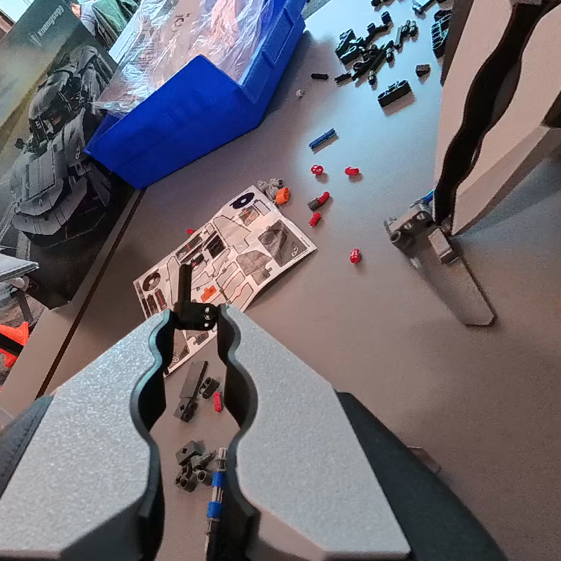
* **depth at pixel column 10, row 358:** 290.4 centimeters.
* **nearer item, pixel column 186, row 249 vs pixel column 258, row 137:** Pixel column 186, row 249.
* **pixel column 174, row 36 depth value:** 60.0 centimeters.
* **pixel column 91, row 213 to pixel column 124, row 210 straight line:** 6.0 centimeters.
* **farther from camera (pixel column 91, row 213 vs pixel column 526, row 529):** Pixel column 91, row 213.
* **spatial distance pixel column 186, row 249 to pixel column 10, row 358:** 328.1 centimeters.
